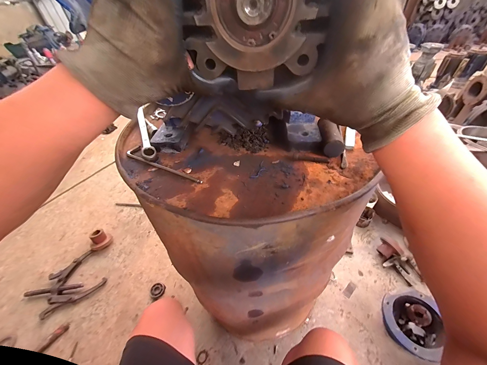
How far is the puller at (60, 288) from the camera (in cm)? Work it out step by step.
Edges: (23, 295), (93, 251)
Physical size ≈ 44.2 cm
Apparent size = √((93 − 23)² + (295 − 251)²) = 83 px
Focal length ≈ 210 px
Depth = focal length × physical size / apparent size = 210 × 44.2 / 83 = 111.8 cm
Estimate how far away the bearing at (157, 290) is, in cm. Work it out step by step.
Edges: (156, 282), (156, 299)
Physical size ≈ 8.5 cm
Apparent size = 299 − 282 = 17 px
Depth = focal length × physical size / apparent size = 210 × 8.5 / 17 = 105.0 cm
